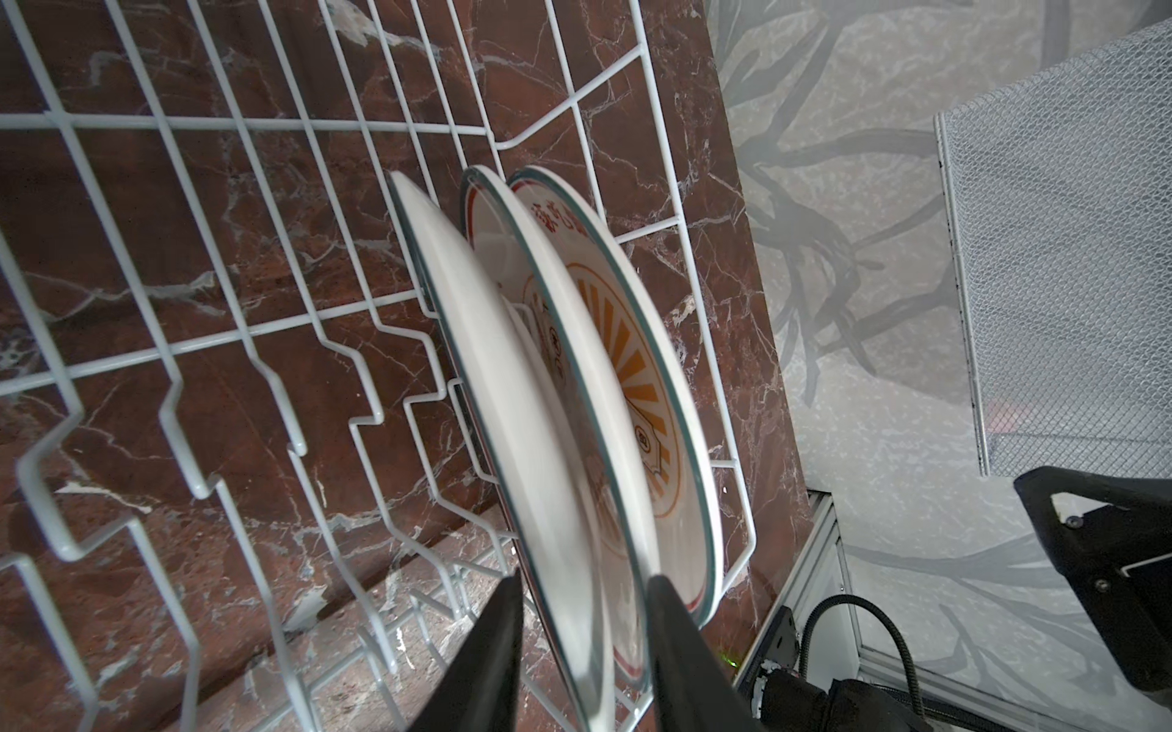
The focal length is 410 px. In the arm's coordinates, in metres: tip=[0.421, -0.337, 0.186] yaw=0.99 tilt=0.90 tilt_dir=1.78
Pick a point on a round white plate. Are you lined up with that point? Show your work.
Round white plate: pixel (632, 562)
Spot straight below the gripper: (365, 500)
Offset right in the image ≈ 0.008 m
Offset up in the image ≈ 0.009 m (measured in the arm's xy plane; from this camera angle, the point appears below the landing spot)
Image right, in the arm's axes = (cos(yaw), sin(yaw)) = (cos(0.99), sin(0.99)) = (0.549, 0.836)
Image up, in the arm's axes = (-sin(yaw), cos(yaw)) = (-0.836, 0.549)
Move = offset right × image right + offset up × image up = 0.008 × (0.549, 0.836) + 0.009 × (-0.836, 0.549) = (-0.003, 0.012) m
New position = tip + move = (0.421, -0.337) + (-0.003, 0.012) = (0.418, -0.325) m
Distance to move = √((-0.003)² + 0.012²) = 0.012 m
Lined up (within 0.02 m)? 0.012 < 0.02, so yes
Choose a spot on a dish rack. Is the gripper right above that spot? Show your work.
Dish rack: pixel (445, 603)
Spot straight below the gripper: (365, 500)
Offset right in the image ≈ 0.047 m
Offset up in the image ≈ -0.061 m
Image right, in the arm's axes = (cos(yaw), sin(yaw)) = (cos(0.99), sin(0.99)) = (0.549, 0.836)
Image up, in the arm's axes = (-sin(yaw), cos(yaw)) = (-0.836, 0.549)
Move = offset right × image right + offset up × image up = 0.047 × (0.549, 0.836) + (-0.061) × (-0.836, 0.549) = (0.077, 0.006) m
New position = tip + move = (0.421, -0.337) + (0.077, 0.006) = (0.498, -0.331) m
Distance to move = √(0.077² + 0.006²) = 0.077 m
Lined up (within 0.02 m)? 0.077 ≥ 0.02, so no
